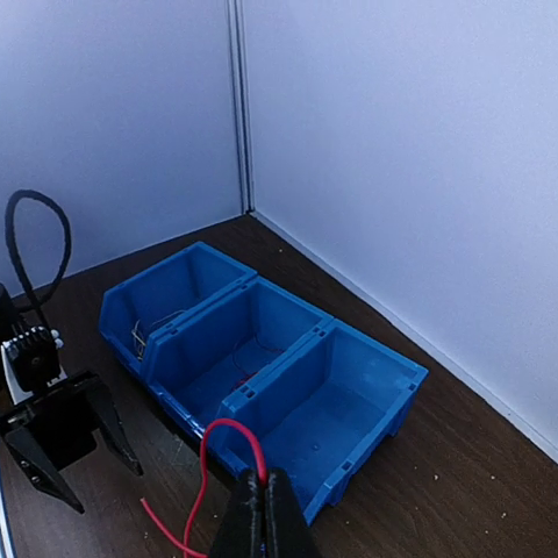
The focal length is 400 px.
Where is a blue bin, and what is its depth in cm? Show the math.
Position in the image: (142, 308)
Edge pixels: (111, 345), (217, 251)
Apparent size = √((217 − 111)² + (345 − 251)²) = 142 px
Real size ≈ 24.0 cm
Depth = focal length × real size / apparent size = 400 × 24.0 / 142 = 67.6 cm
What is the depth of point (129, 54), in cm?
73.2
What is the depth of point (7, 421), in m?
0.258
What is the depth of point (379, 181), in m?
0.643
